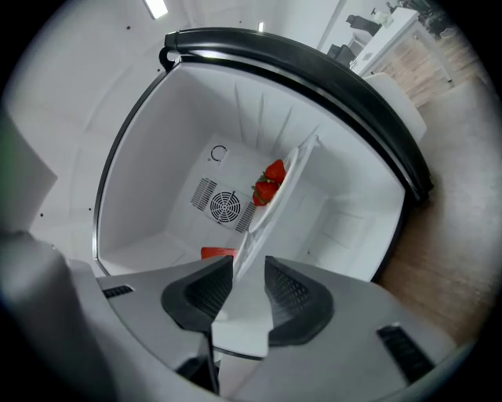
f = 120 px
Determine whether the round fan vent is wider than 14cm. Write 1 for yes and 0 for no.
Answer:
0
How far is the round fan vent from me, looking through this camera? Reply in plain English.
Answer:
In this image, the depth of the round fan vent is roughly 31.6cm.
